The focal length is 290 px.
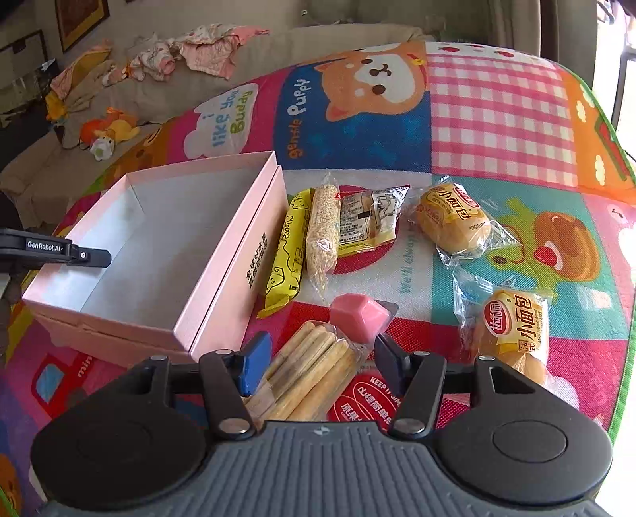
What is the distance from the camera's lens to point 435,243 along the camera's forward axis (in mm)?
248

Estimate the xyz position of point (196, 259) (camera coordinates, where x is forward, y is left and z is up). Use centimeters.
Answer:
(26.2, 11.8, 0.8)

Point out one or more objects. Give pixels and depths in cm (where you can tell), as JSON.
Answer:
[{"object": "empty pink box", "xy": [158, 247], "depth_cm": 28.2}, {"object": "clear-wrapped snack", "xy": [367, 221]}, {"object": "beige sofa", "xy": [278, 52], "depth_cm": 84.0}, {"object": "red-lidded cup", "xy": [369, 397], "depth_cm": 14.6}, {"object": "pink jelly", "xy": [357, 315]}, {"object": "sesame stick", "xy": [324, 235], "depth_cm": 21.6}]

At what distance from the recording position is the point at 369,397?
0.146m

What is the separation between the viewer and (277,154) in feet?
1.195

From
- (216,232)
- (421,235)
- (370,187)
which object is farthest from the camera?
(370,187)

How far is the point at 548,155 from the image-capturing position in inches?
10.35

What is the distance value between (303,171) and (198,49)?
1024 mm

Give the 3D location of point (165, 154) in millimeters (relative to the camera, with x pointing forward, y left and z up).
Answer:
(421, 262, 189)

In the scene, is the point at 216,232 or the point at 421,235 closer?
the point at 421,235

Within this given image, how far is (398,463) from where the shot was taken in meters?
0.045

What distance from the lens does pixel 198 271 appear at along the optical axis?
25.1cm

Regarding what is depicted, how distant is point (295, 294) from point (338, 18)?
1.097 meters

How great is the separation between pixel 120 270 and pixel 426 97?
0.402 metres

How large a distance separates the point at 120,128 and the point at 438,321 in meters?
1.395

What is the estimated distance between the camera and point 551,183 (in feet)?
0.873

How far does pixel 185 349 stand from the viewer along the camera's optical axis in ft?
0.436

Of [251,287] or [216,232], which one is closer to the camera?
[251,287]
